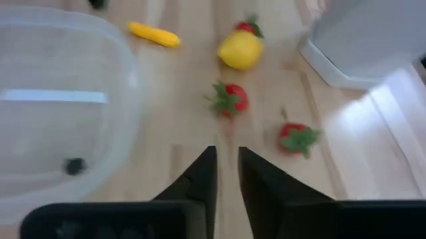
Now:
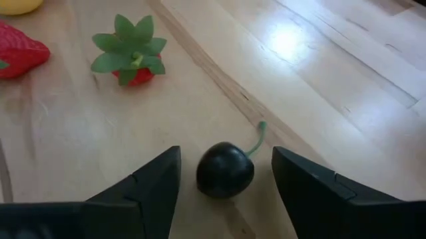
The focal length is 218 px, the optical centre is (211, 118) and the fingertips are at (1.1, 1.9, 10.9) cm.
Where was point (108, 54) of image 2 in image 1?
[289, 138]
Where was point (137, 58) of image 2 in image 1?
[300, 144]
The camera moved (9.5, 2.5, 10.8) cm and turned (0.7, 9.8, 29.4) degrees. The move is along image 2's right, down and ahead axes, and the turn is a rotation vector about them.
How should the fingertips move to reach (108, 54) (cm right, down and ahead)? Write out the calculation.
Same point in image 1: (289, 138)
Lens distortion: small
With the camera's turn undone = (289, 138) rotated by (-0.7, -9.8, -29.4) degrees = (251, 110)
Shift in x = 251 − 108 = 143 px
Pixels from centre = 251 − 211 = 40 px
Depth = (focal length × move right − pixels from centre × move ahead) ÷ shift = (218 × 9.5 − 40 × 10.8) ÷ 143 = (2071 − 432) ÷ 143 = 1639 ÷ 143 = 11.5 cm
Right of the camera = (x − centre x) × depth ÷ focal length = (108 − 211) × 11.5 ÷ 218 = -5.4 cm
Down from the camera = (y − centre y) × depth ÷ focal length = (54 − 118) × 11.5 ÷ 218 = -3.4 cm
From the fingertips = (right, down, depth) − fingertips = (-5.4, -3.4, 11.5) − (1.1, 1.9, 10.9) = (-6.5, -5.3, 0.6) cm
Between the fingers? no
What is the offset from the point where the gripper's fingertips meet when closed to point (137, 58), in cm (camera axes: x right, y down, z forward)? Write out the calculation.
Same point in image 1: (300, 144)
Lens distortion: small
With the camera's turn undone = (300, 144) rotated by (-0.7, -9.8, -29.4) degrees = (262, 110)
Shift in x = 262 − 137 = 125 px
Pixels from centre = 262 − 211 = 51 px
Depth = (focal length × move right − pixels from centre × move ahead) ÷ shift = (218 × 9.5 − 51 × 10.8) ÷ 125 = (2071 − 550.8) ÷ 125 = 1520.2 ÷ 125 = 12.2 cm
Right of the camera = (x − centre x) × depth ÷ focal length = (137 − 211) × 12.2 ÷ 218 = -4.1 cm
Down from the camera = (y − centre y) × depth ÷ focal length = (58 − 118) × 12.2 ÷ 218 = -3.4 cm
From the fingertips = (right, down, depth) − fingertips = (-4.1, -3.4, 12.2) − (1.1, 1.9, 10.9) = (-5.2, -5.3, 1.3) cm
Between the fingers? no
